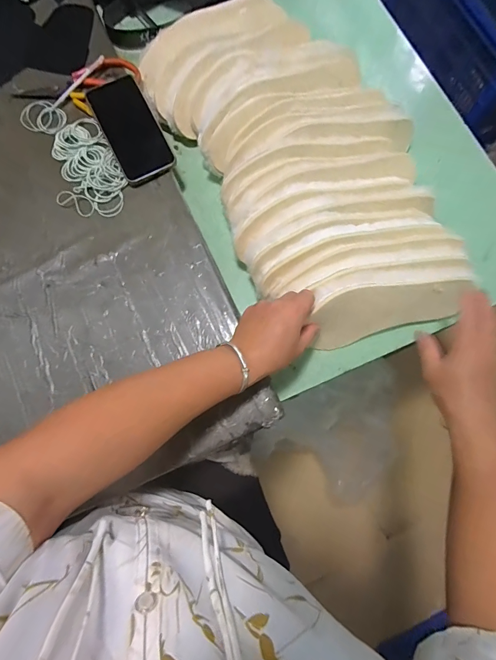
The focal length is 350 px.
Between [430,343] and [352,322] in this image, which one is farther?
[352,322]

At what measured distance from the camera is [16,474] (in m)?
0.238

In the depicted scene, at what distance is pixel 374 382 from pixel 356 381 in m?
0.056

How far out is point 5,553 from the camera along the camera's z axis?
211 millimetres

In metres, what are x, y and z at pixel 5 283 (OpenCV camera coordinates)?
(-0.325, -0.063, 0.466)

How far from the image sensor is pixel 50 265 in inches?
18.39

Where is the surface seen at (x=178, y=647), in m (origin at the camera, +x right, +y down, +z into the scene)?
(-0.041, 0.185, 0.202)

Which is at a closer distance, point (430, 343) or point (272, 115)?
point (430, 343)

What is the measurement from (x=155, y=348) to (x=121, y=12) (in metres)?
0.632

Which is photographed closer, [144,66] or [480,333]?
[480,333]

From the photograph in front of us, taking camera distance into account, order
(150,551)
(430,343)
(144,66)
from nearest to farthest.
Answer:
(150,551) < (430,343) < (144,66)

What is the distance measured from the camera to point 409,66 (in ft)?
2.017

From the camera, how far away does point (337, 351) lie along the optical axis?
486mm

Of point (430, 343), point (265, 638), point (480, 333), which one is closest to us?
point (265, 638)

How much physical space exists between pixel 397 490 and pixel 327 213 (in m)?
0.959

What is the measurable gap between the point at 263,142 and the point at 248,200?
0.306 ft

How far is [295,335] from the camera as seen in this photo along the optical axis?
387 millimetres

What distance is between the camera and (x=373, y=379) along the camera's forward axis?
3.288ft

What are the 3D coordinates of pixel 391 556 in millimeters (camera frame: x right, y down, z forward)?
(424, 669, 1027)

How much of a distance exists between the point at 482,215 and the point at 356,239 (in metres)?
0.282

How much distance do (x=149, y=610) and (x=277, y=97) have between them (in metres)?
0.585

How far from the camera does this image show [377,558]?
1.033 m

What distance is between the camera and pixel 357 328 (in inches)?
18.63
